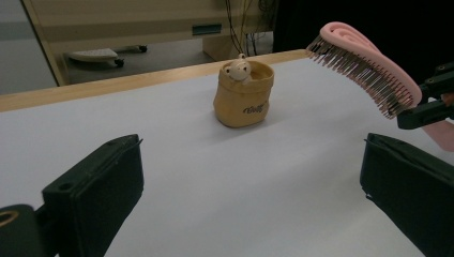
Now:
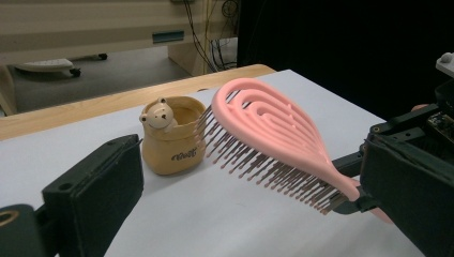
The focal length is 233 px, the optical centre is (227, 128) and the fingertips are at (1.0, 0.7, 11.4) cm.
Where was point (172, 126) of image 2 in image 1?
[249, 80]
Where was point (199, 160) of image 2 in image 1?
[263, 117]
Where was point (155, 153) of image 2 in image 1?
[229, 105]
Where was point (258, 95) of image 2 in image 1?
[346, 32]
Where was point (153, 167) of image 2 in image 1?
[225, 119]
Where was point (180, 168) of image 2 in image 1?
[247, 122]
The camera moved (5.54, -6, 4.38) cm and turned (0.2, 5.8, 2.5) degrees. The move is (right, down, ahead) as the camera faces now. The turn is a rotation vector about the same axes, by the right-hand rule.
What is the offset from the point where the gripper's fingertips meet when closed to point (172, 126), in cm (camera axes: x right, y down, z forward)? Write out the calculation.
In image 1: (249, 80)
Lens distortion: small
Corrected for the turn = (249, 80) rotated by (-0.2, -5.8, -2.5) degrees = (223, 81)
Shift in x = 223 - 172 = 51 px
Pixels from centre = 223 - 227 = -4 px
Depth = (focal length * move right - pixels from centre * move ahead) / shift = (233 * 5.54 - (-4) * 4.38) / 51 = (1290.82 - (-17.52)) / 51 = 1308.34 / 51 = 25.7 cm
Right of the camera = (x - centre x) * depth / focal length = (172 - 227) * 25.7 / 233 = -6.1 cm
Down from the camera = (y - centre y) * depth / focal length = (126 - 128) * 25.7 / 233 = -0.2 cm
From the fingertips = (right, down, depth) - fingertips = (-6.1, -0.2, 25.7) - (1.0, 0.7, 11.4) = (-7.1, -0.9, 14.3) cm
Would closing now pinch that exact spot? no
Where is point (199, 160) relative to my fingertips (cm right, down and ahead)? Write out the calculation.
In image 1: (263, 117)
Lens distortion: small
Corrected for the turn = (263, 117) rotated by (-0.2, -5.8, -2.5) degrees = (239, 117)
Shift in y = 117 - 160 = -43 px
Pixels from centre = 117 - 128 = -11 px
Depth = (focal length * move down - pixels from centre * move ahead) / shift = (233 * (-6) - (-11) * 4.38) / (-43) = (-1398 - (-48.18)) / (-43) = -1349.82 / (-43) = 31.4 cm
Right of the camera = (x - centre x) * depth / focal length = (199 - 227) * 31.4 / 233 = -3.8 cm
Down from the camera = (y - centre y) * depth / focal length = (160 - 128) * 31.4 / 233 = 4.3 cm
From the fingertips = (right, down, depth) - fingertips = (-3.8, 4.3, 31.4) - (1.0, 0.7, 11.4) = (-4.8, 3.6, 20.0) cm
Would closing now pinch that exact spot? no
